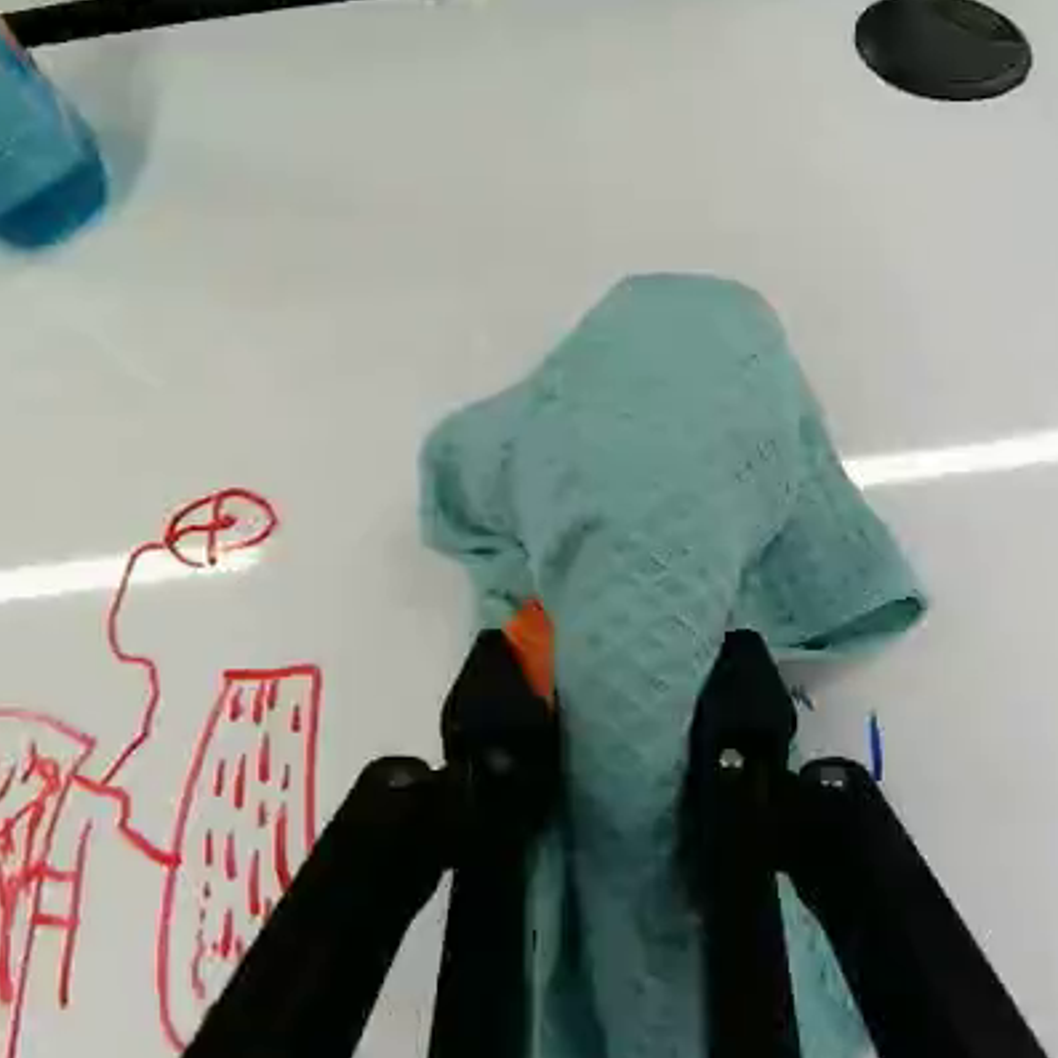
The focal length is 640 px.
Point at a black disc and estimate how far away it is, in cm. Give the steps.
Position in the image: (942, 43)
Edges: (856, 46), (1030, 46)
Size in the image = 1030 − 856 = 174 px
Actual size ≈ 9.0 cm
Depth = focal length × actual size / size in the image = 640 × 9.0 / 174 = 33.1 cm
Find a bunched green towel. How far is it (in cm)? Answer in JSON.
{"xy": [667, 446], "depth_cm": 13.2}
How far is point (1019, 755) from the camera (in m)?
0.192
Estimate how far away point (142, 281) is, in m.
0.269
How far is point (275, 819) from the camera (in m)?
0.186
